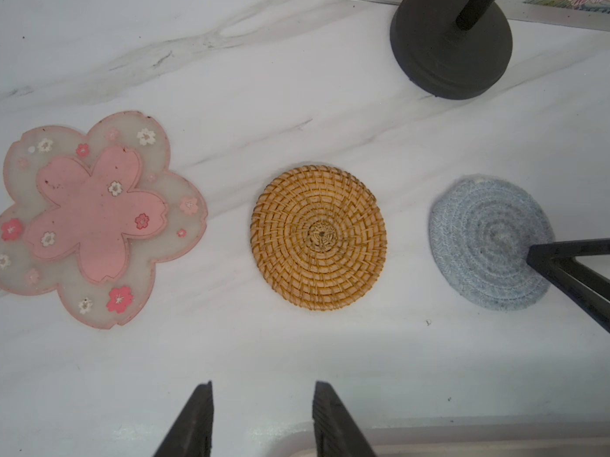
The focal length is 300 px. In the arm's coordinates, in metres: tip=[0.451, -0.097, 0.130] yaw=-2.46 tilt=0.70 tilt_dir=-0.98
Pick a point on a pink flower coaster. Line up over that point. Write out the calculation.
Pink flower coaster: at (104, 215)
Where the gripper would land: (247, 352)
Error right in the image: about -0.108 m
Error up in the image: about 0.091 m
Image right, in the arm's axes = (cos(yaw), sin(yaw)) = (cos(-2.46), sin(-2.46)) = (-0.777, -0.630)
Image up, in the arm's axes = (-sin(yaw), cos(yaw)) = (0.630, -0.777)
Move = error right * image right + error up * image up = -0.108 * (-0.777, -0.630) + 0.091 * (0.630, -0.777) = (0.141, -0.003) m
Goal = tip + move = (0.451, -0.097) + (0.141, -0.003) = (0.592, -0.100) m
Length of the move = sqrt(0.141^2 + (-0.003)^2) = 0.141 m
Lined up already (within 0.02 m)? 0.141 >= 0.02, so no
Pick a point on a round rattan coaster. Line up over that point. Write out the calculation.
Round rattan coaster: at (317, 218)
Where the gripper would land: (247, 352)
Error right in the image: about 0.053 m
Error up in the image: about 0.092 m
Image right, in the arm's axes = (cos(yaw), sin(yaw)) = (cos(-2.46), sin(-2.46)) = (-0.777, -0.630)
Image up, in the arm's axes = (-sin(yaw), cos(yaw)) = (0.630, -0.777)
Move = error right * image right + error up * image up = 0.053 * (-0.777, -0.630) + 0.092 * (0.630, -0.777) = (0.017, -0.105) m
Goal = tip + move = (0.451, -0.097) + (0.017, -0.105) = (0.468, -0.202) m
Length of the move = sqrt(0.017^2 + (-0.105)^2) = 0.106 m
Lined up already (within 0.02 m)? 0.106 >= 0.02, so no
